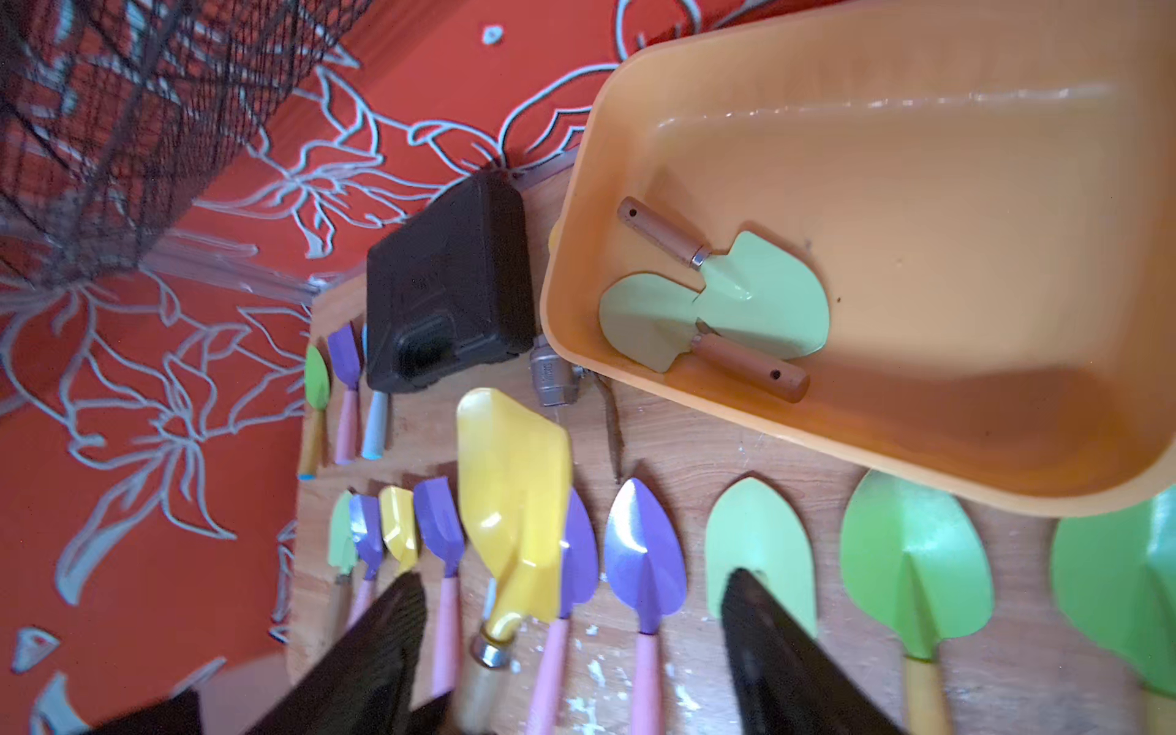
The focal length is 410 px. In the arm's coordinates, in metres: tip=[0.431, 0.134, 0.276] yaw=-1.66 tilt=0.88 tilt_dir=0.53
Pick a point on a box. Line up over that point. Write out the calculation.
Box: pixel (955, 267)
Spot straight below the gripper: (777, 501)
Error right in the image ≈ 0.115 m
Error up in the image ≈ 0.139 m
Image right, in the arm's axes = (cos(yaw), sin(yaw)) = (cos(-1.66), sin(-1.66)) = (-0.089, -0.996)
Image up, in the arm's axes = (-sin(yaw), cos(yaw)) = (0.996, -0.089)
Move = error right × image right + error up × image up = 0.115 × (-0.089, -0.996) + 0.139 × (0.996, -0.089) = (0.128, -0.127) m
Goal = tip + move = (0.431, 0.134) + (0.128, -0.127) = (0.559, 0.007) m
Distance to move = √(0.128² + (-0.127)²) = 0.180 m
Already lined up (within 0.02 m)? 0.180 ≥ 0.02, so no
